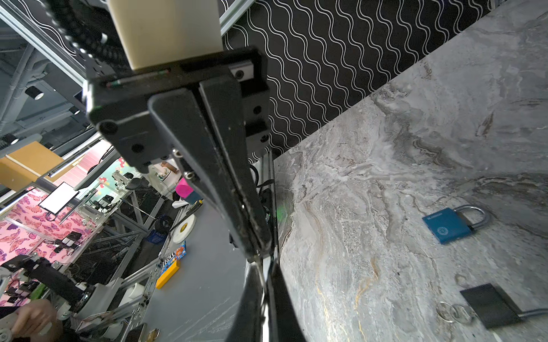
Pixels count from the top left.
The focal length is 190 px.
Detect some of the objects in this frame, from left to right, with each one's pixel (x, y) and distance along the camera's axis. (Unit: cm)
1. yellow plastic object: [163, 279]; 60.7 cm
2. white tape roll: [181, 232]; 75.4 cm
3. metal key ring: [441, 306]; 21.6 cm
4. blue padlock: [445, 224]; 24.8 cm

